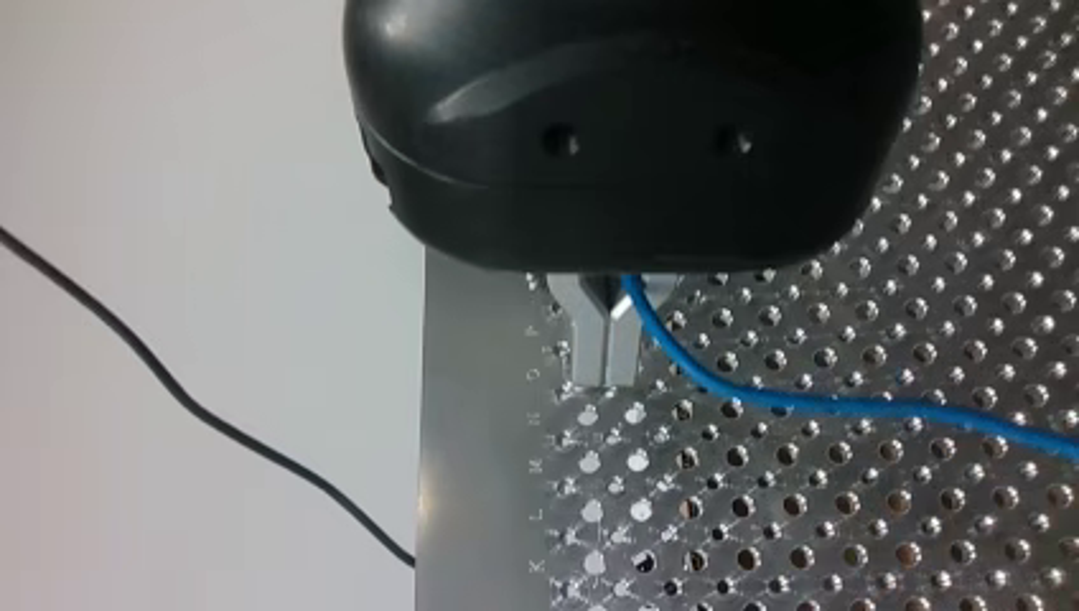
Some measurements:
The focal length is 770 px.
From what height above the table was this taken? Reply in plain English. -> The camera is at 333 millimetres.
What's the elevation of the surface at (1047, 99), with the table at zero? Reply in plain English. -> Its height is 16 millimetres.
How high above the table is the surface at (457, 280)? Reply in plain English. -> It's 17 millimetres up.
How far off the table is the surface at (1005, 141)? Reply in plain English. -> Its height is 16 millimetres.
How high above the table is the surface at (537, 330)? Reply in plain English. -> It's 16 millimetres up.
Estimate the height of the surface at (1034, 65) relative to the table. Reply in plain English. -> It's 17 millimetres up.
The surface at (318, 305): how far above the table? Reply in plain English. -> It's 0 millimetres up.
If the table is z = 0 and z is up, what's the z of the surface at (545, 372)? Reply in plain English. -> It's 15 millimetres up.
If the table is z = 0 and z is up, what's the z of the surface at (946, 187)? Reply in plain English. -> Its height is 15 millimetres.
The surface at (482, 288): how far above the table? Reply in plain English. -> It's 17 millimetres up.
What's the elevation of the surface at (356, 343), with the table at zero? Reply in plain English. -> It's 0 millimetres up.
